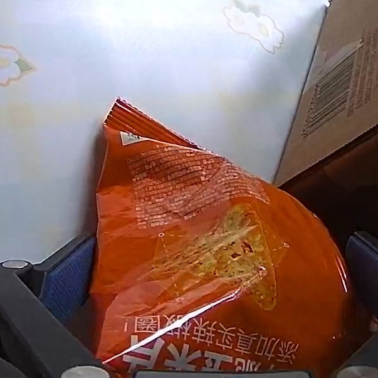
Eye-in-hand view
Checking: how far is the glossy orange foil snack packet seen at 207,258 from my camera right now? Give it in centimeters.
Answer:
It's 12.3 cm away.
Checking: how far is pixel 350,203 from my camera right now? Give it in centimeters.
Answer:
It's 20.8 cm away.
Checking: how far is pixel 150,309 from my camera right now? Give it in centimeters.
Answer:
It's 11.2 cm away.
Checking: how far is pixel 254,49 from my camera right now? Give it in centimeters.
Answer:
It's 27.0 cm away.
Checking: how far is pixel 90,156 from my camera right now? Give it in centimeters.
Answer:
It's 19.0 cm away.
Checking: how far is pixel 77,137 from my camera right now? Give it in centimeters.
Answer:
It's 19.0 cm away.
